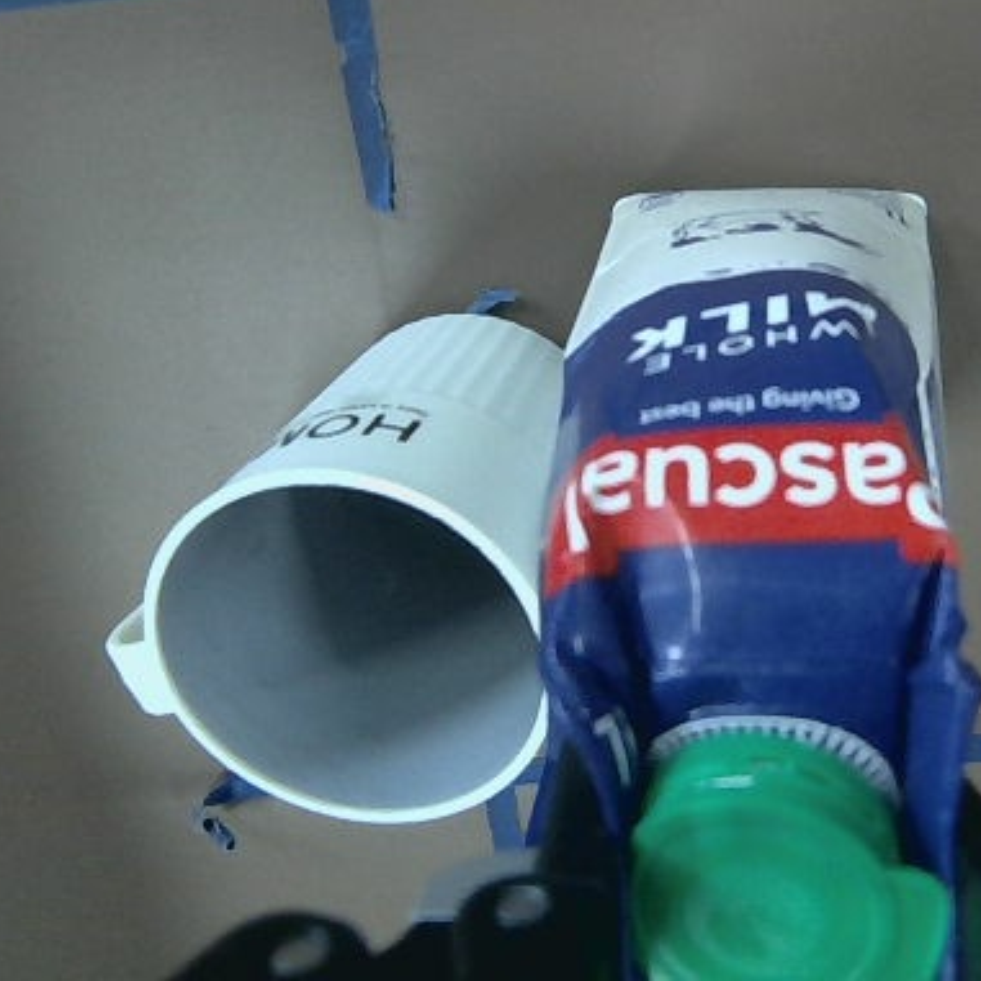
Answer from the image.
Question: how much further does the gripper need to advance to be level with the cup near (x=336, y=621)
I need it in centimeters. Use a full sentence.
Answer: Ignoring sideways offset, the cup near (x=336, y=621) is ahead of the fingertips along the approach axis by 12.3 cm.

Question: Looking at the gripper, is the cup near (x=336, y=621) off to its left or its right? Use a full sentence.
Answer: In this image, the cup near (x=336, y=621) sits on the gripper's left.

